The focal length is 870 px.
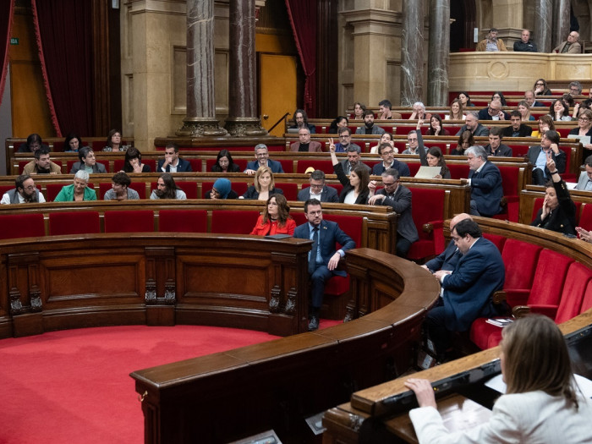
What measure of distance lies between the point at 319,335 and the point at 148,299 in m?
3.10

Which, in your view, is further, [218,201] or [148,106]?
[148,106]

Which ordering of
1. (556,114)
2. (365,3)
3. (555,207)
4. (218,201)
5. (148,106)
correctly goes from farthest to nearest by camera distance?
(365,3) → (148,106) → (556,114) → (218,201) → (555,207)

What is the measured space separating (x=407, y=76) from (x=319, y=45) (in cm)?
189

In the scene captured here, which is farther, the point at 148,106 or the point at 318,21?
the point at 318,21

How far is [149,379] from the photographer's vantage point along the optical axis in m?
2.96

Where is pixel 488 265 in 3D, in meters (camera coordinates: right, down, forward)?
(1.09, 0.25, 4.88)

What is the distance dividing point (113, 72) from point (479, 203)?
7581 millimetres

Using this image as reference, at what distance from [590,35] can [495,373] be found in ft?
68.6

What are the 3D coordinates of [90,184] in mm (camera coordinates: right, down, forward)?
(-2123, -384, 8982)

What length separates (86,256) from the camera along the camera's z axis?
6.19 m

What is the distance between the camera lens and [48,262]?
6112 mm

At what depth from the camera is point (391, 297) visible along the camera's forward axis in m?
5.29

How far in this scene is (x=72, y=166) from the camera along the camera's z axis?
1045cm

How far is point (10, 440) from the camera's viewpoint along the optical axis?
4152mm

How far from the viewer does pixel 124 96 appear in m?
13.1

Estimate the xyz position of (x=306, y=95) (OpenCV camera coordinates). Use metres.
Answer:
(0.19, -2.31, 15.91)

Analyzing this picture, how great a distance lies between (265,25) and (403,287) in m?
11.5

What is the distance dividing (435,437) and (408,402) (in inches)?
8.5

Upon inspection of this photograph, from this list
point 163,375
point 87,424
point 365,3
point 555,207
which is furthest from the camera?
point 365,3

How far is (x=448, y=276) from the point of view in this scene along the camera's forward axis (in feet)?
16.5

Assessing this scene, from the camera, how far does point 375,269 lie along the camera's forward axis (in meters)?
5.57

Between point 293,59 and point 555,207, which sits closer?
point 555,207
